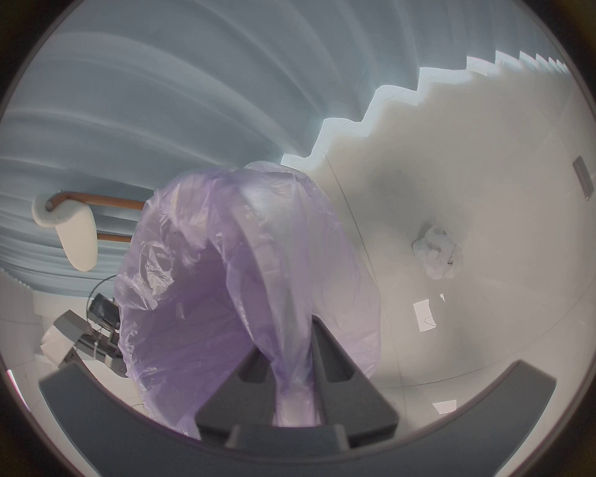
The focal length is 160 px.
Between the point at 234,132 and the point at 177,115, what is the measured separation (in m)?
0.162

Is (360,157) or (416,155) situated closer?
(416,155)

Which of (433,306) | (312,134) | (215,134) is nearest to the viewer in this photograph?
(433,306)

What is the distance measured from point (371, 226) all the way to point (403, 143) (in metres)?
0.240

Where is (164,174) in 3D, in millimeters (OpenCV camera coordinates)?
(-410, -200, 389)

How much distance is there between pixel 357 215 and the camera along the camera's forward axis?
402 millimetres

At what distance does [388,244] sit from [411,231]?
6.0cm

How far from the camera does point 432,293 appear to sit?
0.278 m

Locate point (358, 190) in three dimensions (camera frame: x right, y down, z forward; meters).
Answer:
(0.164, -0.131, 0.404)

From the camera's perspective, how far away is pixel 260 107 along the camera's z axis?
0.294m

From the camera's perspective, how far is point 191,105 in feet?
0.912

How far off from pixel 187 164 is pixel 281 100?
1.156 feet

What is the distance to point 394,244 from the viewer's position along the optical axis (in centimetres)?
34.2

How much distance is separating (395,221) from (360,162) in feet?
0.625

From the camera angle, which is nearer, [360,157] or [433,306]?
[433,306]

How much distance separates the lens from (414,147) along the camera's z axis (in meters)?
0.312

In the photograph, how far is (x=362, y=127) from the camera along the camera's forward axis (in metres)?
0.401

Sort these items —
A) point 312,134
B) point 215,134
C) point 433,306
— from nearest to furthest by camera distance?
point 433,306 → point 215,134 → point 312,134

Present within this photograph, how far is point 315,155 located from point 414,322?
1.825 feet

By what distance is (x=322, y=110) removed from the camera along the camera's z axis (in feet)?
1.343

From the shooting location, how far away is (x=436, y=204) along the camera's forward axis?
0.930ft

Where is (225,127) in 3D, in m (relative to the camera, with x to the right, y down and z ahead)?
(-0.196, -0.307, 0.366)

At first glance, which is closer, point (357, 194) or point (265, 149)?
point (357, 194)
